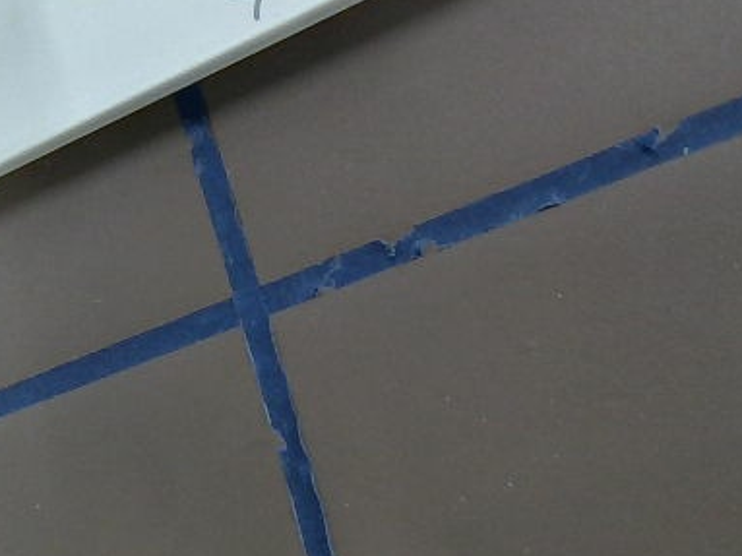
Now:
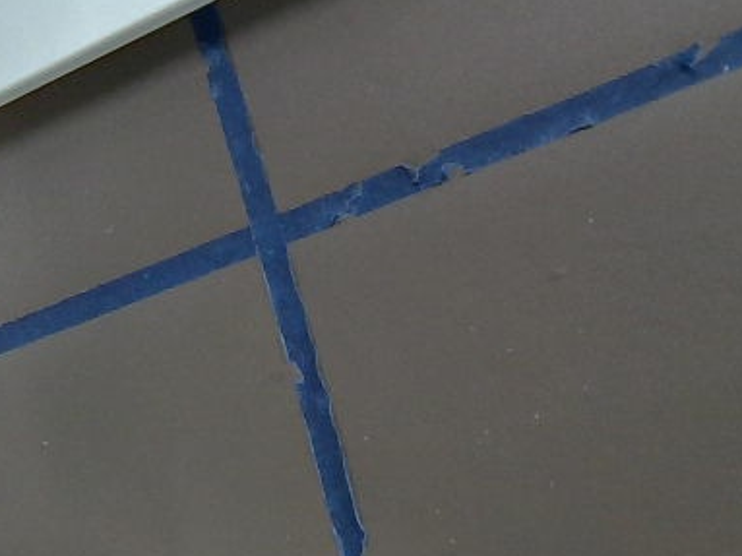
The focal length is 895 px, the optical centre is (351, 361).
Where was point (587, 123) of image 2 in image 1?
[555, 201]
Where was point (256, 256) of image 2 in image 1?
[240, 327]
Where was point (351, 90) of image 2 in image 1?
[329, 167]
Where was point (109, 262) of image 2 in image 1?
[98, 331]
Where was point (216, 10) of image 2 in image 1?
[199, 89]
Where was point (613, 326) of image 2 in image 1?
[582, 397]
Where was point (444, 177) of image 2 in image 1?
[418, 252]
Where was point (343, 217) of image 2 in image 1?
[323, 290]
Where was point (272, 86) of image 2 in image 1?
[253, 162]
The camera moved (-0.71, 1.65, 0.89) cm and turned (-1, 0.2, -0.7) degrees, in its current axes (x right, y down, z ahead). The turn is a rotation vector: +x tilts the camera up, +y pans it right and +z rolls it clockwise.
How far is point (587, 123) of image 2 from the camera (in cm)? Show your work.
Match in image 1: (555, 201)
Lens distortion: small
With the camera's turn undone = (555, 201) rotated by (1, -0.2, 0.7) degrees = (554, 187)
Disparity in y = 187 - 123 = 64 px
Pixels from centre = 187 - 361 = -174 px
Depth = (focal length · move down - pixels from centre · move ahead) / disparity = (895 · 1.65 - (-174) · 0.89) / 64 = (1476.75 - (-154.86)) / 64 = 1631.61 / 64 = 25.5 cm
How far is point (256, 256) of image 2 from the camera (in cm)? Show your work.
Match in image 1: (240, 327)
Lens distortion: small
With the camera's turn undone = (240, 327) rotated by (1, -0.2, 0.7) degrees = (237, 310)
Disparity in y = 310 - 256 = 54 px
Pixels from centre = 310 - 361 = -51 px
Depth = (focal length · move down - pixels from centre · move ahead) / disparity = (895 · 1.65 - (-51) · 0.89) / 54 = (1476.75 - (-45.39)) / 54 = 1522.14 / 54 = 28.2 cm
